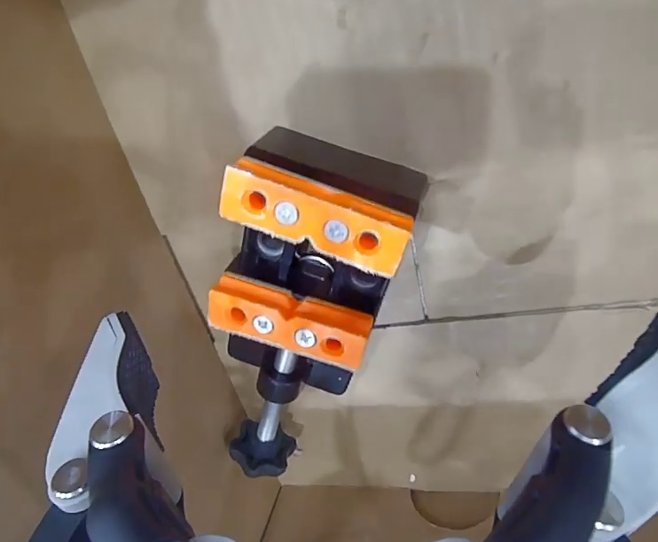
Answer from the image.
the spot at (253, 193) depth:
13.1 centimetres.
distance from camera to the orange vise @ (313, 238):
13.0 centimetres.
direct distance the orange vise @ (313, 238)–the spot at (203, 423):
12.5 centimetres.
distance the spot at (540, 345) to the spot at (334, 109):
13.2 centimetres.
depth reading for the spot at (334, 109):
15.7 centimetres.
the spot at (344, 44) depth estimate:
14.5 centimetres.
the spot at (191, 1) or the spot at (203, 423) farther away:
The spot at (203, 423).
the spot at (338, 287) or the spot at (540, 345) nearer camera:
The spot at (338, 287).
